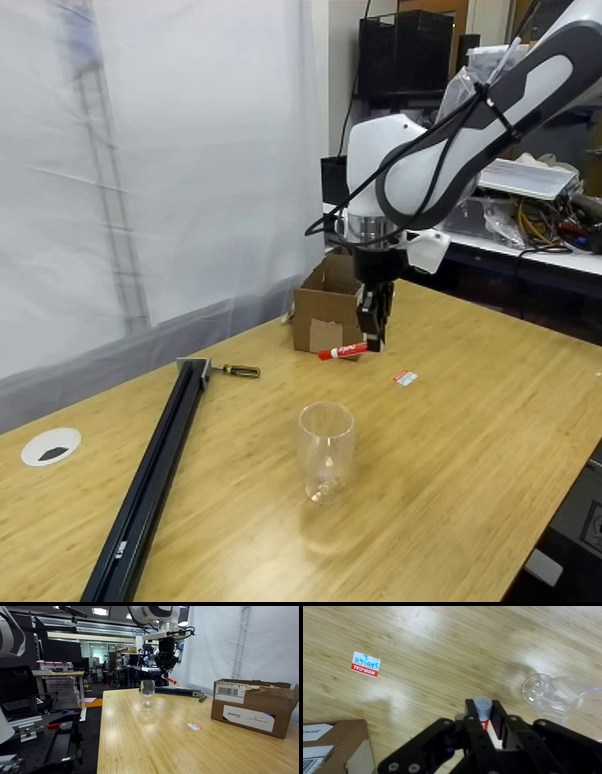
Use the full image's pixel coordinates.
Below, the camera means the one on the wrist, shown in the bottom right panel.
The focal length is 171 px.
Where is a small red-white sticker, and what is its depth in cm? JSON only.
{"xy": [365, 664], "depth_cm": 32.9}
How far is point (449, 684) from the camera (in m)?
0.344
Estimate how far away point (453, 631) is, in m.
0.316
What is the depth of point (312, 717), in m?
0.357
